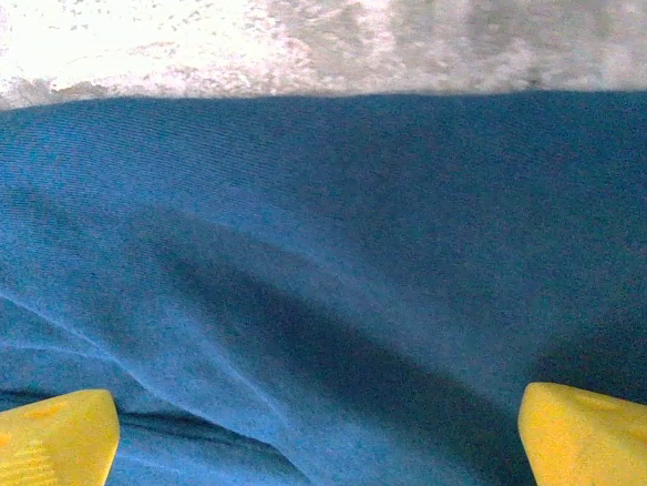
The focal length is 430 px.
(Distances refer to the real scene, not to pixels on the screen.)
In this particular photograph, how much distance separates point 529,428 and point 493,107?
67mm

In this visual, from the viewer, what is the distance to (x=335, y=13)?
92 mm

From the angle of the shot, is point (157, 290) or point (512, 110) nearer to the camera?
point (512, 110)

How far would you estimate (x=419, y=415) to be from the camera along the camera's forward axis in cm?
10.4

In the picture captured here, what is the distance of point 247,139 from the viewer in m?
0.100

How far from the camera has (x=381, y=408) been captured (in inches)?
4.13

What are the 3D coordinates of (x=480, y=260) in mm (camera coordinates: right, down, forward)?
(33, 4, 93)

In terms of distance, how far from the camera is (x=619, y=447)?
2.61 inches

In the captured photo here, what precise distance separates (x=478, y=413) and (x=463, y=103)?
0.232 ft

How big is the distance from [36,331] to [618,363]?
17.2 centimetres

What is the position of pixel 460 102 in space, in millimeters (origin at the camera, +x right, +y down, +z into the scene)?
(28, -28, 88)

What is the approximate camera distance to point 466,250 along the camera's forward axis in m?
0.093

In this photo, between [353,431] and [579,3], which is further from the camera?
[353,431]

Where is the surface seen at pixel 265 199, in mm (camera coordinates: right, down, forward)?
(-13, -10, 100)

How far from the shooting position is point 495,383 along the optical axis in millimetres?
100

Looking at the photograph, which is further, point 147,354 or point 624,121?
point 147,354

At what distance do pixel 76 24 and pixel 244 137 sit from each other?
0.203 feet

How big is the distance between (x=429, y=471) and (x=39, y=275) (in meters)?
0.121

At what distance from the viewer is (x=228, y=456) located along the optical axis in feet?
0.452

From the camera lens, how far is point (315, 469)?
11.4 cm
